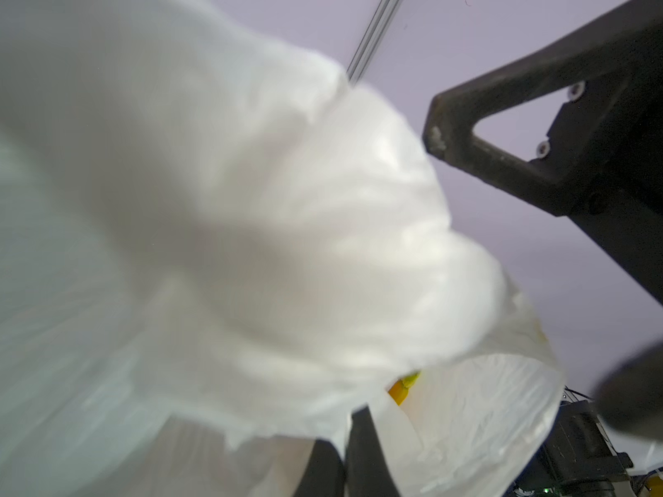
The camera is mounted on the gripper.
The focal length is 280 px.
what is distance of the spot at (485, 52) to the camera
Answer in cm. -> Depth: 54.9 centimetres.
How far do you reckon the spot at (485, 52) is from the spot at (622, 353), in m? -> Looks like 0.628 metres.
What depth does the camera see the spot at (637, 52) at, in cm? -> The spot at (637, 52) sits about 6.8 centimetres away.
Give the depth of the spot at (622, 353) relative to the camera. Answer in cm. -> About 51.8 centimetres from the camera.
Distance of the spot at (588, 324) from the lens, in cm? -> Approximately 54.1 centimetres.
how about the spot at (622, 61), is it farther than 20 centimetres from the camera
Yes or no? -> No
